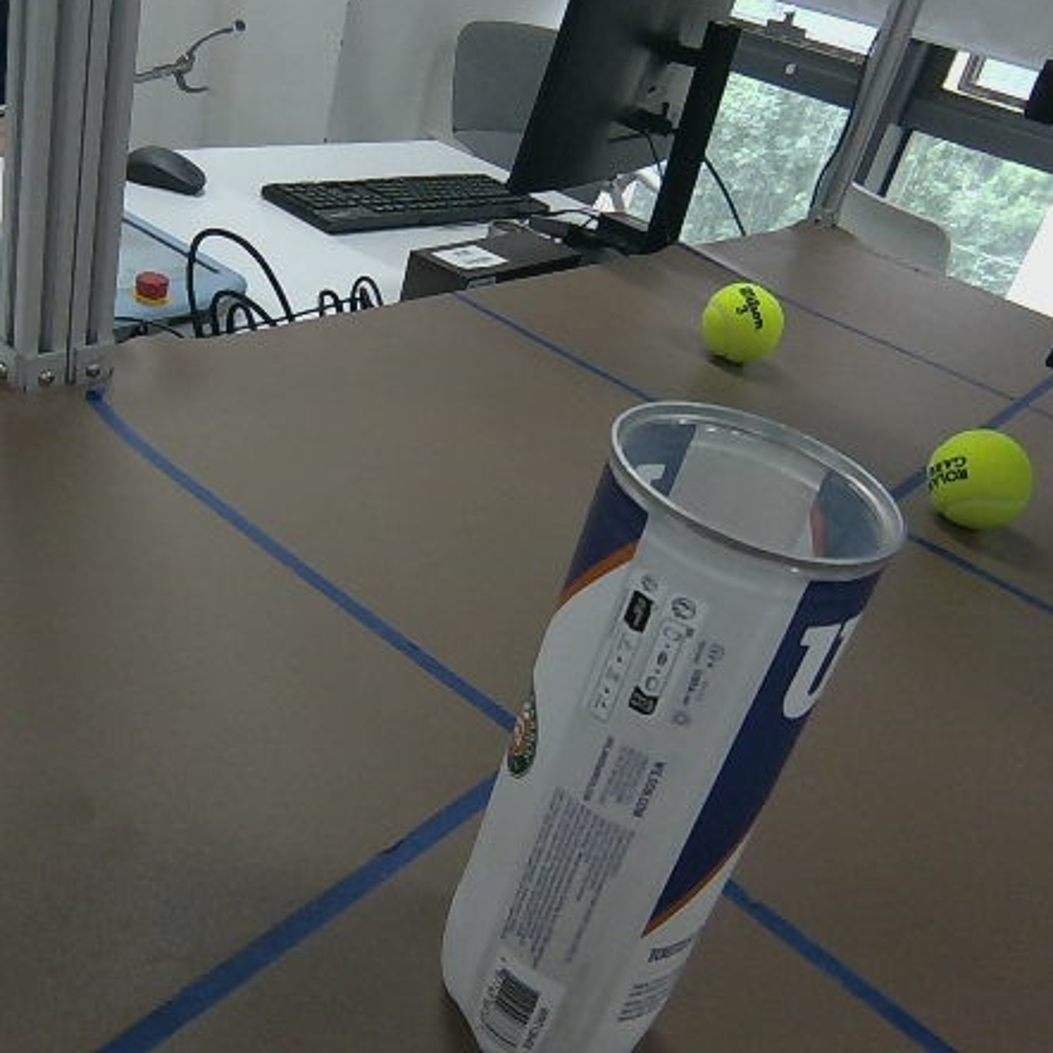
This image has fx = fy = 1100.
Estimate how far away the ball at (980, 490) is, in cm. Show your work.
Real size ≈ 7.0 cm
Endpoints: (980, 430), (980, 527)
Size in pixels = 527 − 430 = 97 px
Distance = focal length × real size / size in pixels = 1100 × 7.0 / 97 = 79.4 cm
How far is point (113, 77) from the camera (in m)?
0.600
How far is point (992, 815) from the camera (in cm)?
52.1
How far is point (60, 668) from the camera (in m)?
0.474
